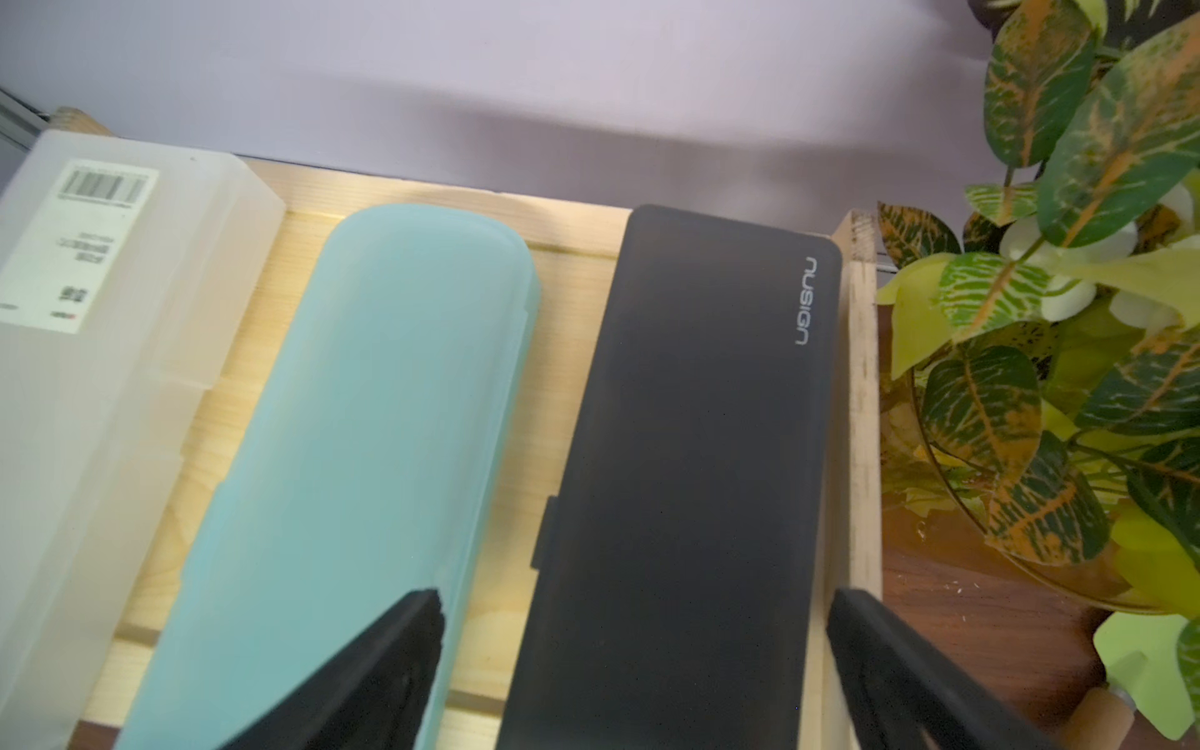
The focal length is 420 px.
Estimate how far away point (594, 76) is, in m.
0.28
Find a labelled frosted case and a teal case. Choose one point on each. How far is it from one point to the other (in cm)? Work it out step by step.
Labelled frosted case: pixel (139, 230), depth ~ 14.6 cm
Teal case: pixel (347, 511), depth ~ 13.0 cm
Gap across the image ~ 12.0 cm
Depth gap = 14.6 - 13.0 = 1.6 cm
Distance = sqrt(gap across the image**2 + depth gap**2) = sqrt(12.0**2 + 1.6**2) = 12.1 cm
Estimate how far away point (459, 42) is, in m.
0.27
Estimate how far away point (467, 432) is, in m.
0.14
